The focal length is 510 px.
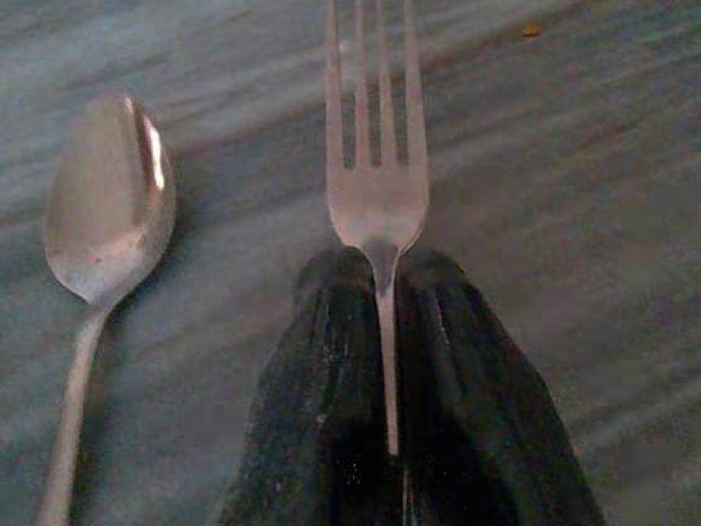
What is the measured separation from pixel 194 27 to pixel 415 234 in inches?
6.67

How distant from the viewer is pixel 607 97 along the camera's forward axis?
15.0 centimetres

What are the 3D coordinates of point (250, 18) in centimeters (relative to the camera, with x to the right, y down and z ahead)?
(-4.5, -11.0, 22.4)

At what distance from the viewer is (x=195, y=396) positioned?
0.346 ft

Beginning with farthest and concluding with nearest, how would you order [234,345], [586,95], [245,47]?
[245,47]
[586,95]
[234,345]

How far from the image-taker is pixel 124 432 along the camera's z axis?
0.341ft

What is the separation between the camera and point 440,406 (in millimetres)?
63

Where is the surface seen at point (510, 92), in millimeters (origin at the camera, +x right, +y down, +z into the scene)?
(50, -53, 157)

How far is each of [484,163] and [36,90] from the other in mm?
194

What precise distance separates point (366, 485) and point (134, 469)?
2.25 inches

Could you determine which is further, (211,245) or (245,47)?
(245,47)

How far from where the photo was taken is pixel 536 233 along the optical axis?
122mm

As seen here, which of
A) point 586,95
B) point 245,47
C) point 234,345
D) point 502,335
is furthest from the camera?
point 245,47

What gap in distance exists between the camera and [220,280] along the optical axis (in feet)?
0.406

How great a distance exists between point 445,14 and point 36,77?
18.1 cm

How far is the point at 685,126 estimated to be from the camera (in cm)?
13.7

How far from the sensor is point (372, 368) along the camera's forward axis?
0.066 metres

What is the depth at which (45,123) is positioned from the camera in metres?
0.192

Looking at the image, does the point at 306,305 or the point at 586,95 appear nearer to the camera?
the point at 306,305

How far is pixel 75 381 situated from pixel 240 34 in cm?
16.3

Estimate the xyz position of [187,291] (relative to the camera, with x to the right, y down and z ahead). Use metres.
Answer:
(-0.040, 0.007, 0.124)

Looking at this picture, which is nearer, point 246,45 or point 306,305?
point 306,305

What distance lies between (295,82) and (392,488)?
0.145 meters
